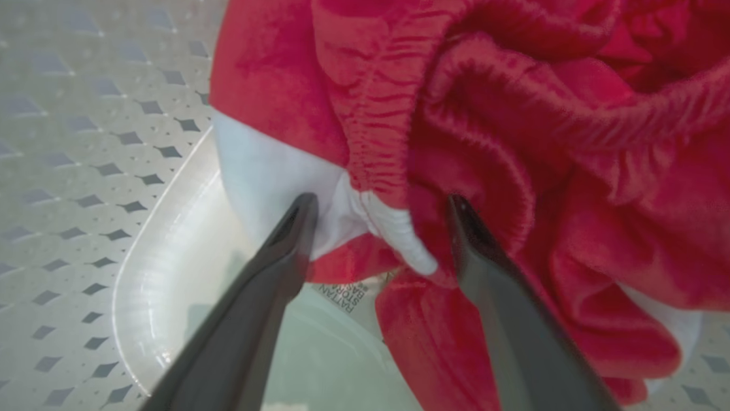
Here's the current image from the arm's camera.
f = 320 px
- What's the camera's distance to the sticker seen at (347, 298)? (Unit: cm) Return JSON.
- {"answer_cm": 14.6}
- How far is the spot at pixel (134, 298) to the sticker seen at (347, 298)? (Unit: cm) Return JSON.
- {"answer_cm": 8.8}
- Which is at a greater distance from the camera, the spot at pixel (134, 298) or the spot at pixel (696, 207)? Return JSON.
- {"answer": "spot at pixel (134, 298)"}
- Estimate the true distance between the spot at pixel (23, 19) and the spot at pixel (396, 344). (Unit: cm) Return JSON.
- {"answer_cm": 13.7}
